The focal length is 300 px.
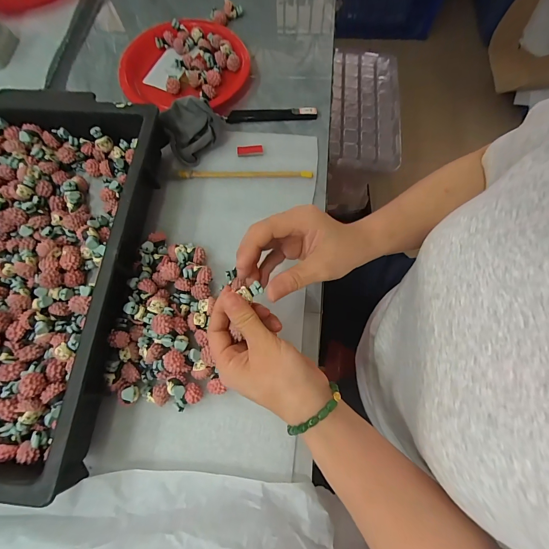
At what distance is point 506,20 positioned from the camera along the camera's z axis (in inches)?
48.50

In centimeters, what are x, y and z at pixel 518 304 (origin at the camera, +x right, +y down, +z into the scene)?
(15.0, 1.8, 18.5)

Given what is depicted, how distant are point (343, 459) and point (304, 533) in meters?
0.12

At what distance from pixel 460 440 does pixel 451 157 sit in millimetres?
2173

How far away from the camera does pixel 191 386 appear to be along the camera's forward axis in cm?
29.0

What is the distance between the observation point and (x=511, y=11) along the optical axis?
122.8 centimetres

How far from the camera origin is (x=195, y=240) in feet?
1.17

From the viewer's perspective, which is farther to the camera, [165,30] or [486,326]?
[165,30]

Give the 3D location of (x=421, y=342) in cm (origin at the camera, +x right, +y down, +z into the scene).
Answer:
(11.9, 5.5, 24.3)

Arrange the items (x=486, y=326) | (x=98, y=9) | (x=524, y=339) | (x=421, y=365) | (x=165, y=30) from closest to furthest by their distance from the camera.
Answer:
(x=524, y=339) < (x=486, y=326) < (x=421, y=365) < (x=165, y=30) < (x=98, y=9)

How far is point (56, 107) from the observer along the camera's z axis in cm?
34.7

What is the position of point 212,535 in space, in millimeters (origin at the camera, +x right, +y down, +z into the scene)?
(-50, 211, 243)

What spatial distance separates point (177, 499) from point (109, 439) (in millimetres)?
88

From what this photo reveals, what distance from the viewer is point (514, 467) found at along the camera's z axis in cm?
16.0

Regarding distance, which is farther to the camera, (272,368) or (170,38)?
(170,38)

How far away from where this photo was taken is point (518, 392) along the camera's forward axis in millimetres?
168

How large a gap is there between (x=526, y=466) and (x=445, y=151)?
2.18 m

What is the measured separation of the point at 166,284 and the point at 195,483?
19.1 centimetres

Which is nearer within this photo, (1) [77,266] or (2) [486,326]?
(2) [486,326]

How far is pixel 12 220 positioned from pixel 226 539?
38.2 centimetres

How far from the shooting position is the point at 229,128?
1.344 feet

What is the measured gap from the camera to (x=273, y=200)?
0.38 meters

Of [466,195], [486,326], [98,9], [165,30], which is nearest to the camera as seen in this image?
[486,326]
